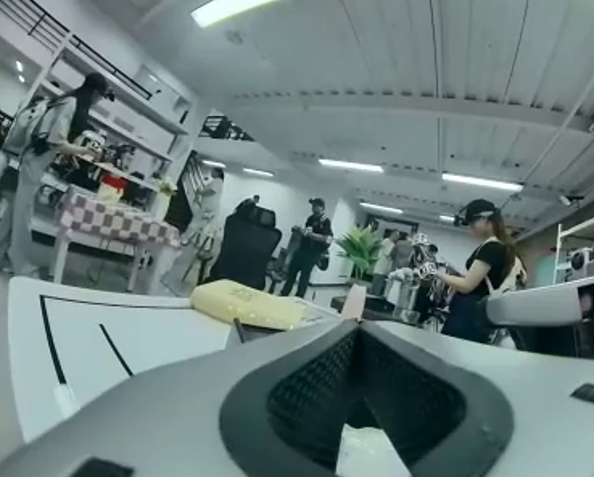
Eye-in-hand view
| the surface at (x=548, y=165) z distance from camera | 7.2 ft |
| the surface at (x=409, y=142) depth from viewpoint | 10.8 ft |
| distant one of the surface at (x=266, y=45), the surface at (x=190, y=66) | the surface at (x=190, y=66) |
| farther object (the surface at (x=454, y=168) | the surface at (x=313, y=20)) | the surface at (x=454, y=168) |
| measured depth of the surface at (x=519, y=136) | 6.5 ft |
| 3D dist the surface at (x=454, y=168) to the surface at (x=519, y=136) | 4.9 ft |
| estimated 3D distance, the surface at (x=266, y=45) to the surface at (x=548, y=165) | 14.0 ft |
